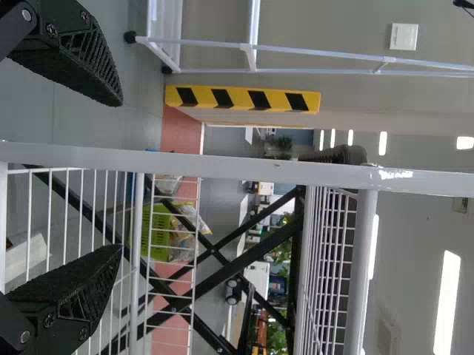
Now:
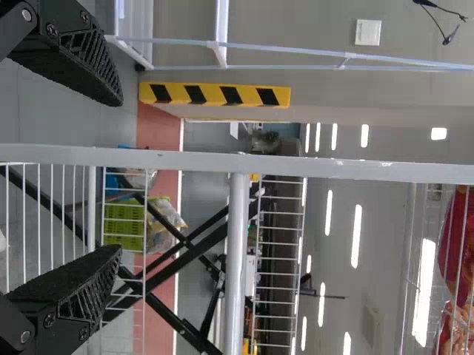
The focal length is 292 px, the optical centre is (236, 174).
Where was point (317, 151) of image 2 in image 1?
hidden
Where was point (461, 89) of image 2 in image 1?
out of view
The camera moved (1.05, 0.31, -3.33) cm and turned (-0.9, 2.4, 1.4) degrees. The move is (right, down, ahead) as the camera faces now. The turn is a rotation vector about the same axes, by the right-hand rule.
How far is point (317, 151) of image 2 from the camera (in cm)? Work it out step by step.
In image 1: hidden, so can't triangulate
Depth ~ 727.1 cm
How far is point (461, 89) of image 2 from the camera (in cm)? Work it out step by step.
In image 1: out of view, so can't triangulate
Depth ~ 142.3 cm
